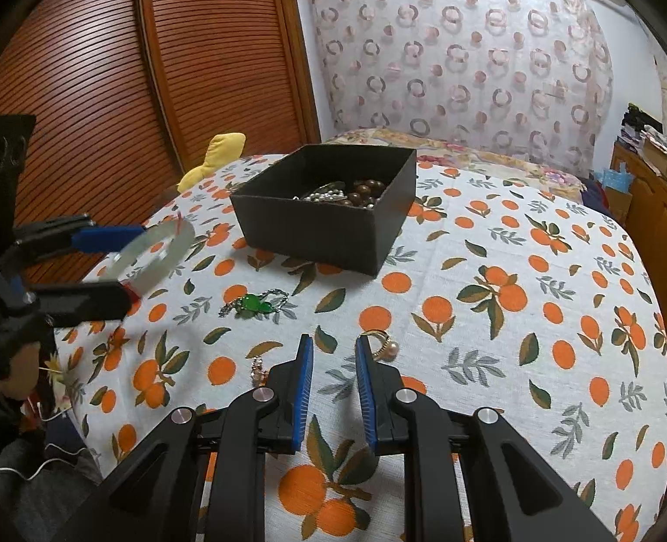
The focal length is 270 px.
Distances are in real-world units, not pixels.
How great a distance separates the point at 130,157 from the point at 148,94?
0.746ft

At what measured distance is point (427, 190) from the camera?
0.282 meters

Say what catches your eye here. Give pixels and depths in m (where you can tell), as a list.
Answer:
- bangle (178, 239)
- gold pearl ring (386, 347)
- chain (253, 304)
- orange-print cloth (509, 332): 0.142 m

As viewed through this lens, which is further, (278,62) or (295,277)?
(278,62)

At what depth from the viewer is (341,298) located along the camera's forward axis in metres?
0.186

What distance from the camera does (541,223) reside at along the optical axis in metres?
0.216

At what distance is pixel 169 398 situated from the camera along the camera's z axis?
0.140 metres

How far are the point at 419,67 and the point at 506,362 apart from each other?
2097 millimetres

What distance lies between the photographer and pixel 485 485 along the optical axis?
43mm

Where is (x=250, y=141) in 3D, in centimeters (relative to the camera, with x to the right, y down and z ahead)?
(-35.3, -55.4, 101.5)

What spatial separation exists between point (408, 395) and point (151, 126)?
1001 millimetres

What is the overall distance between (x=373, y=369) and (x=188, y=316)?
0.543ft

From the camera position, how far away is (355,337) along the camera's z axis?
6.32 inches

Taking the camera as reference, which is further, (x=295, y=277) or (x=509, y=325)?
(x=295, y=277)

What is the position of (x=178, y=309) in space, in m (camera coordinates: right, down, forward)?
(-0.133, 0.032, 0.201)

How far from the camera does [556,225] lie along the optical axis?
0.692 ft

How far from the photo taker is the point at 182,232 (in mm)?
117

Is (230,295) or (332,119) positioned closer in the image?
(230,295)
